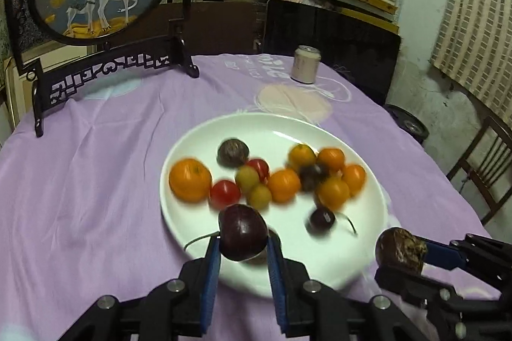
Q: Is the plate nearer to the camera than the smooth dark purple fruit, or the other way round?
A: The closer one is the smooth dark purple fruit.
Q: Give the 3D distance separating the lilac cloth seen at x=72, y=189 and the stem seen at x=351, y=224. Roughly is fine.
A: About 0.34 m.
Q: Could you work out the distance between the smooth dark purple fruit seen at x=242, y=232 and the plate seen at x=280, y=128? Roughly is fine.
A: My estimate is 0.25 m.
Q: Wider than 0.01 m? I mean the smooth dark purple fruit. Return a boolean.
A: true
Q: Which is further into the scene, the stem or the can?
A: the can
